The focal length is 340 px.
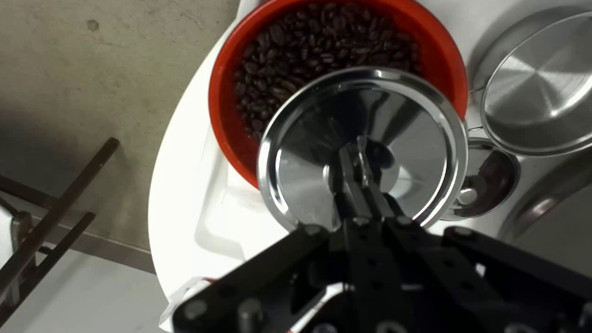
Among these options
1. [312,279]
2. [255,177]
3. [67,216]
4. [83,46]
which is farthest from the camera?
[67,216]

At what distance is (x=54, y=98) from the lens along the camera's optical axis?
1.188m

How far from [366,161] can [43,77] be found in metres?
1.347

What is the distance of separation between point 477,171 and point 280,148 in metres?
0.190

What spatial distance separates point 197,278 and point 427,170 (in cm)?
32.9

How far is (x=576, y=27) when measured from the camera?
214 mm

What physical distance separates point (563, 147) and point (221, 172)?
26.7 cm

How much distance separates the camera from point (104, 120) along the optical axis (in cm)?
121.9

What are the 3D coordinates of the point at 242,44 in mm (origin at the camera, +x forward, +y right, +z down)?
(208, -32, -74)

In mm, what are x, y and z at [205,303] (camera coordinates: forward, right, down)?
(87, -23, 35)

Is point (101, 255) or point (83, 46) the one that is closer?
point (83, 46)

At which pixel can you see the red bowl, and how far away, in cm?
[222, 101], 23.0 cm

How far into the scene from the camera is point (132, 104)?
1167mm

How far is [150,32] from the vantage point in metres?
1.019

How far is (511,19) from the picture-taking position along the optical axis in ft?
0.752

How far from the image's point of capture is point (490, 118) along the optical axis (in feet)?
0.847

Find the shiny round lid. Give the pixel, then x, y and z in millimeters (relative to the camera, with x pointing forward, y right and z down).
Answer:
[357,113], at (171, 31, -26)

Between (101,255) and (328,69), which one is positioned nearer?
(328,69)

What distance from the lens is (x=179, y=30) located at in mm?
1005
